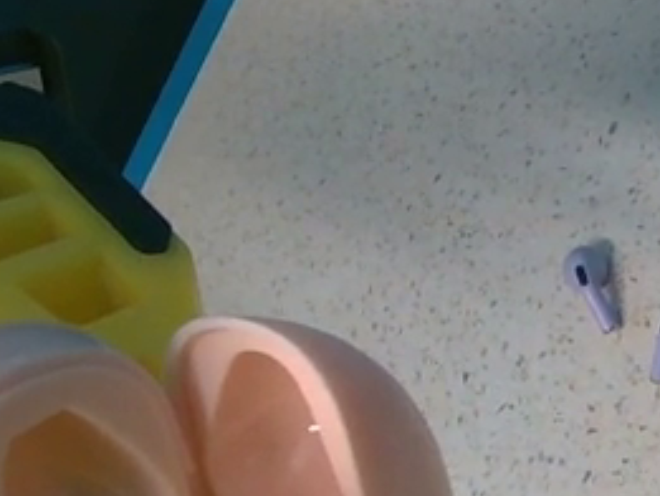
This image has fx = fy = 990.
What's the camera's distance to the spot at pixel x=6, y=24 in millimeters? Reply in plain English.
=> The spot at pixel x=6, y=24 lies at roughly 709mm from the camera.
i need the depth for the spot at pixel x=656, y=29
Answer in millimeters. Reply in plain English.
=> The camera depth at the spot at pixel x=656, y=29 is 345mm.
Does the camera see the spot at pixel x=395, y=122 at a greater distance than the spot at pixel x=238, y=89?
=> No.
